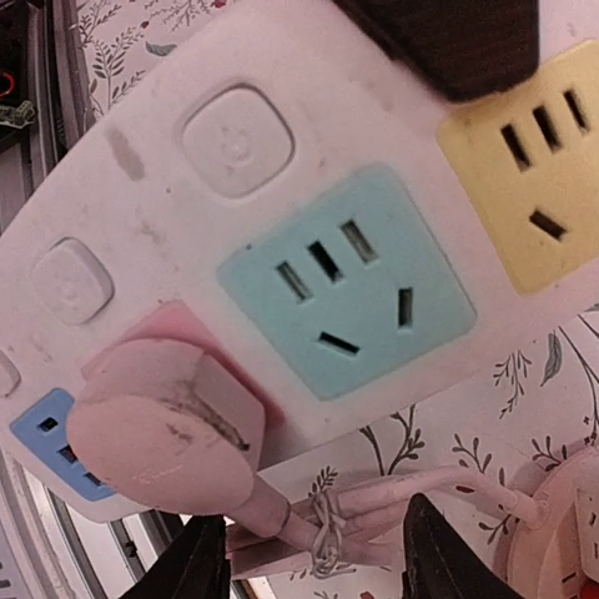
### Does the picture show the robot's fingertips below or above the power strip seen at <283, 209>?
below

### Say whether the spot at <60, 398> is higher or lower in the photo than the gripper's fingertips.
higher

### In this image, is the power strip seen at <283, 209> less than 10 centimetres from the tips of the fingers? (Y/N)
Y

